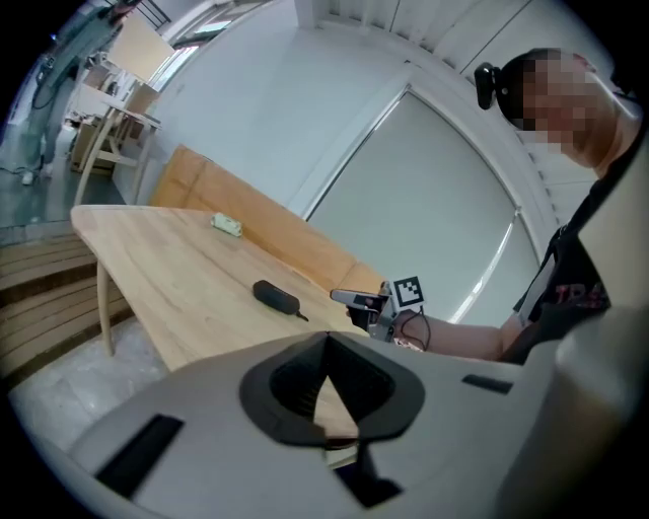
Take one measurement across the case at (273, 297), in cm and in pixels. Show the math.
Actual span ≈ 17.0 cm
Opposite edges: (252, 285), (299, 311)
Span in the image = sqrt((299 - 252)^2 + (311 - 285)^2) = 54 px
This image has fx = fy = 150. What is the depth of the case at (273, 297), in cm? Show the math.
Depth = focal length * actual span / span in the image = 150 * 17.0 / 54 = 47.2 cm
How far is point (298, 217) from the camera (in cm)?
83.4
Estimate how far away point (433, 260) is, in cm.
107.8
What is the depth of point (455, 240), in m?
1.051
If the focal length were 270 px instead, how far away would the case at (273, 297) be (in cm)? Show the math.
Depth = focal length * actual span / span in the image = 270 * 17.0 / 54 = 85.0 cm
